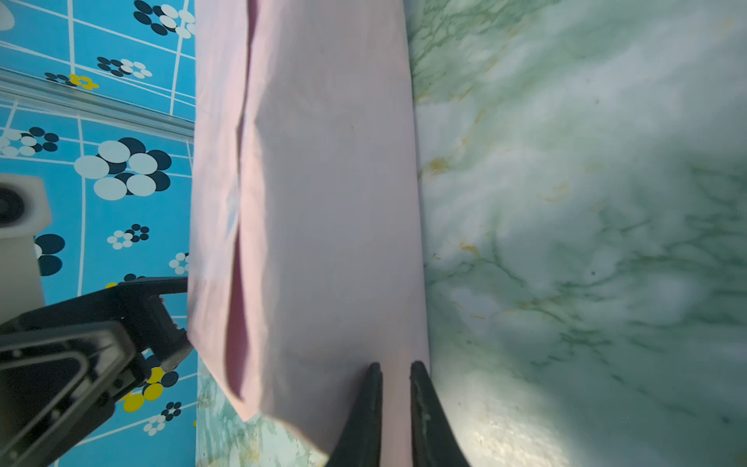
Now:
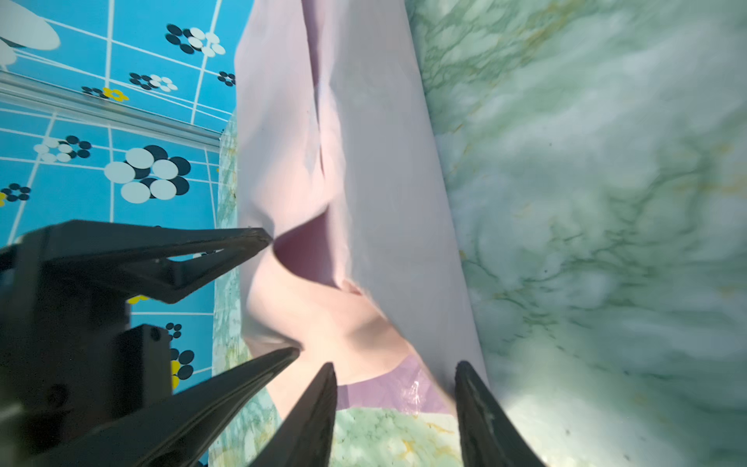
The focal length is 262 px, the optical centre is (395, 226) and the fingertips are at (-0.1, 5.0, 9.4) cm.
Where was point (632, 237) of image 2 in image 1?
[732, 224]
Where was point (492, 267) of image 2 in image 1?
[515, 268]
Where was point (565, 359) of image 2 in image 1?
[625, 393]
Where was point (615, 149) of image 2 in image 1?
[699, 100]
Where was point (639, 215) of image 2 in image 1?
[741, 192]
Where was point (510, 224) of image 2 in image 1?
[540, 210]
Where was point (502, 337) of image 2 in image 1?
[530, 359]
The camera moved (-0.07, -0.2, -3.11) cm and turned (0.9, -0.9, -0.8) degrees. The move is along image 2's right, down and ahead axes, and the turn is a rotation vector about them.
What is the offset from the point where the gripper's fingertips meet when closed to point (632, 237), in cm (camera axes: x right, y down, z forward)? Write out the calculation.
In image 1: (732, 224)
Lens distortion: small
Without the rotation = (732, 224) rotated by (-0.9, 0.9, 0.8) degrees = (743, 233)
Parallax in x = 743 - 632 = 111 px
Pixels from centre = 743 - 395 = 348 px
Depth = (focal length * move right - pixels from centre * move ahead) / parallax = (262 * (-0.07) - 348 * (-3.11)) / 111 = (-18.34 - (-1082.28)) / 111 = 1063.94 / 111 = 9.6 cm
Right of the camera = (x - centre x) * depth / focal length = (632 - 395) * 9.6 / 262 = 8.7 cm
Down from the camera = (y - centre y) * depth / focal length = (237 - 226) * 9.6 / 262 = 0.4 cm
Offset = (right, down, depth) - fingertips = (8.7, 0.4, 9.6) - (-0.1, 5.0, 9.4) = (8.8, -4.6, 0.2) cm
Would the fingertips close on that exact spot? no
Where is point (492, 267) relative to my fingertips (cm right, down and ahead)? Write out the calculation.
In image 1: (515, 268)
Lens distortion: small
Without the rotation = (515, 268) rotated by (-0.9, 0.9, 0.8) degrees = (520, 274)
Parallax in x = 520 - 492 = 28 px
Pixels from centre = 520 - 395 = 125 px
Depth = (focal length * move right - pixels from centre * move ahead) / parallax = (262 * (-0.07) - 125 * (-3.11)) / 28 = (-18.34 - (-388.75)) / 28 = 370.41 / 28 = 13.2 cm
Right of the camera ~ 4.9 cm
Down from the camera ~ 1.9 cm
Offset = (right, down, depth) - fingertips = (4.9, 1.9, 13.2) - (-0.1, 5.0, 9.4) = (5.0, -3.1, 3.8) cm
Would the fingertips close on that exact spot? no
